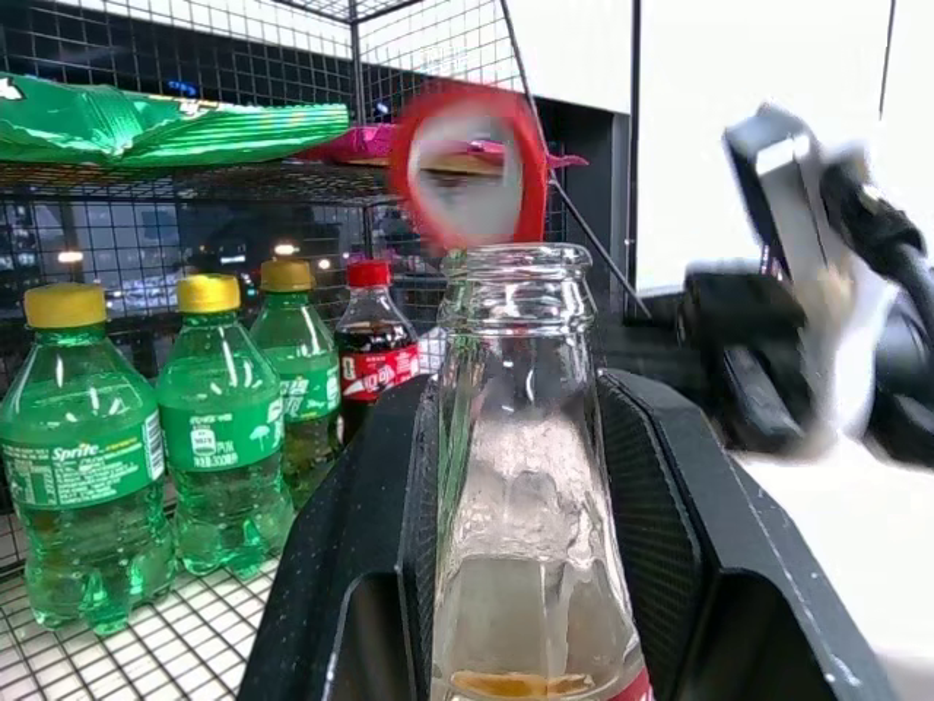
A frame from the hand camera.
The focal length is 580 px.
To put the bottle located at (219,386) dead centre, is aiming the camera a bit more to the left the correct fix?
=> Yes.
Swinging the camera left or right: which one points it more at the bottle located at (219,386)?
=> Left.
